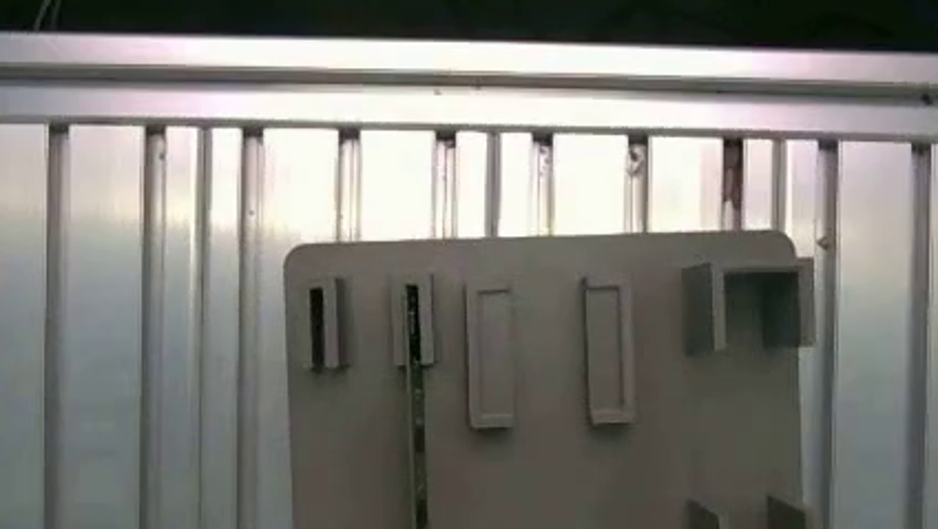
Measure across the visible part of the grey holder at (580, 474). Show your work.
True span ~ 20.5 cm
Edge pixels: (294, 507), (799, 492)
Span in pixels = sqrt((799 - 294)**2 + (507 - 492)**2) = 505 px
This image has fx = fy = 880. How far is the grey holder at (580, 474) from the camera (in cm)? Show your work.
Distance = focal length * true span / span in pixels = 880 * 20.5 / 505 = 35.7 cm
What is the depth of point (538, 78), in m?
0.361
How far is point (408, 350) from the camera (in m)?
0.332
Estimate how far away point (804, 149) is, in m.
0.363
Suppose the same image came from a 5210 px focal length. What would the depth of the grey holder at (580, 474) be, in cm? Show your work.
Distance = focal length * true span / span in pixels = 5210 * 20.5 / 505 = 211.5 cm
